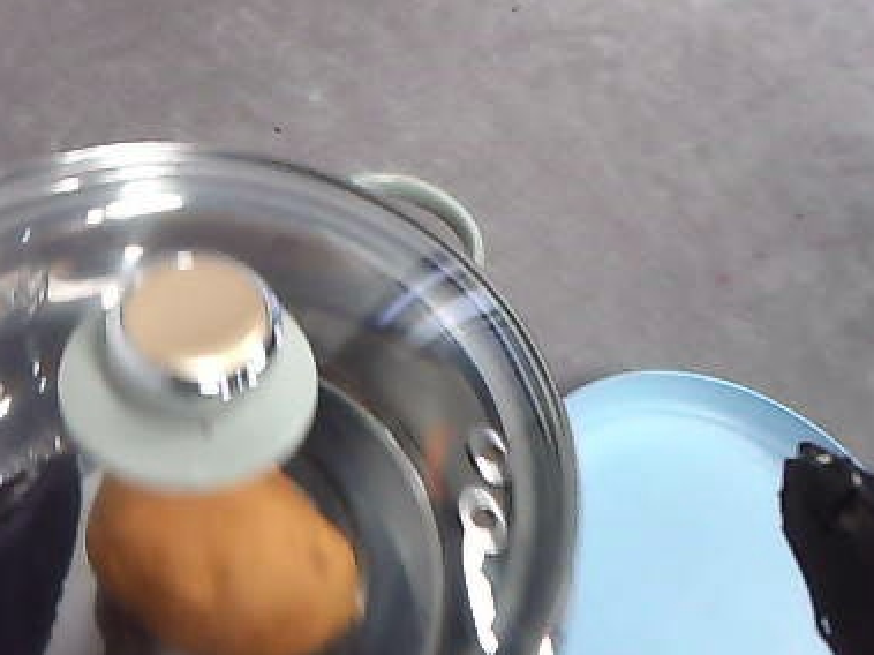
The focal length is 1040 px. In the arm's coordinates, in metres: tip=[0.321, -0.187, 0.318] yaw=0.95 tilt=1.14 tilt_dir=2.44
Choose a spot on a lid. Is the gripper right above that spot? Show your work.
Lid: at (141, 455)
Going straight down, the gripper lands: below the picture
Offset right in the picture: about -0.057 m
Offset up in the picture: about 0.088 m
Picture right, in the arm's axes = (cos(yaw), sin(yaw)) = (cos(0.95), sin(0.95)) = (0.582, 0.813)
Picture up, in the arm's axes = (-sin(yaw), cos(yaw)) = (-0.813, 0.582)
Move = offset right * picture right + offset up * picture up = -0.057 * (0.582, 0.813) + 0.088 * (-0.813, 0.582) = (-0.105, 0.005) m
New position = tip + move = (0.321, -0.187) + (-0.105, 0.005) = (0.216, -0.182) m
Length of the move = sqrt((-0.105)^2 + 0.005^2) = 0.105 m
Lined up (within 0.02 m)? 0.105 >= 0.02, so no
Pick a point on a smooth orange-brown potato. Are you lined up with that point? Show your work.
Smooth orange-brown potato: at (224, 570)
Going straight down, the gripper lands: below the picture
Offset right in the picture: about -0.034 m
Offset up in the picture: about 0.090 m
Picture right, in the arm's axes = (cos(yaw), sin(yaw)) = (cos(0.95), sin(0.95)) = (0.582, 0.813)
Picture up, in the arm's axes = (-sin(yaw), cos(yaw)) = (-0.813, 0.582)
Move = offset right * picture right + offset up * picture up = -0.034 * (0.582, 0.813) + 0.090 * (-0.813, 0.582) = (-0.093, 0.025) m
New position = tip + move = (0.321, -0.187) + (-0.093, 0.025) = (0.228, -0.162) m
Length of the move = sqrt((-0.093)^2 + 0.025^2) = 0.096 m
Lined up (within 0.02 m)? 0.096 >= 0.02, so no
